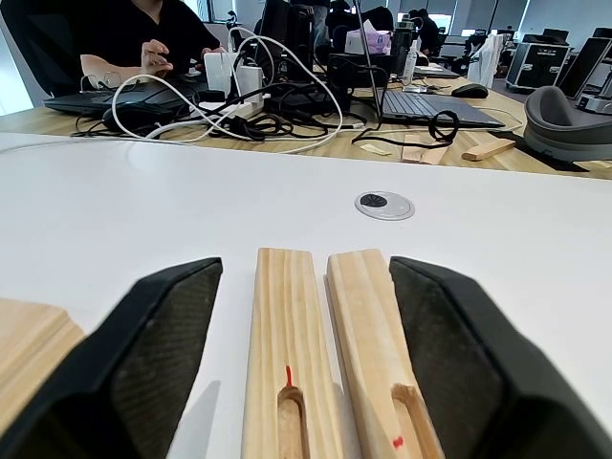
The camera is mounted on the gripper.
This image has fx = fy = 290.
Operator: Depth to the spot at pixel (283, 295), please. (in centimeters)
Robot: 16.4 cm
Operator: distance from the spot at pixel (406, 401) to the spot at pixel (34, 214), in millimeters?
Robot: 326 mm
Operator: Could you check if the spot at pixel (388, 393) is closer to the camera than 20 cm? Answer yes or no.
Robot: yes
